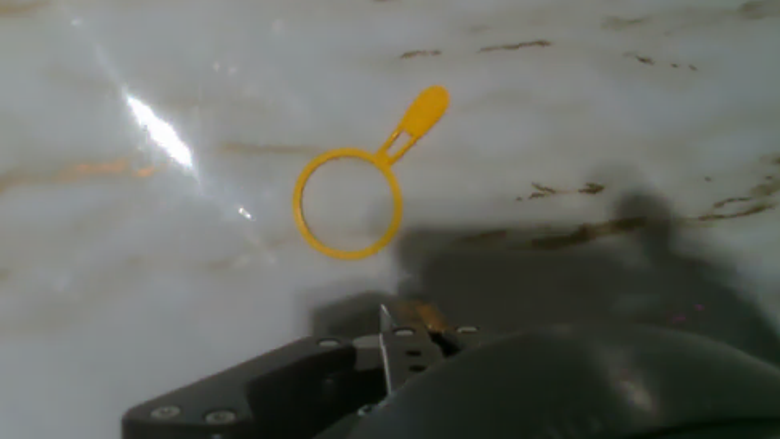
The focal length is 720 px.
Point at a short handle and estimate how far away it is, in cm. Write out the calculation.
Pixel: (426, 109)
Opposite edges: (384, 161), (444, 88)
Apparent size = √((444 - 384)² + (161 - 88)²) = 94 px
Real size ≈ 5.2 cm
Depth = focal length · real size / apparent size = 720 · 5.2 / 94 = 39.8 cm
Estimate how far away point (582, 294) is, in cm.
39.7
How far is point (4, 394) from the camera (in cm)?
38.5
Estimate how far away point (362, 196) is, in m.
0.396
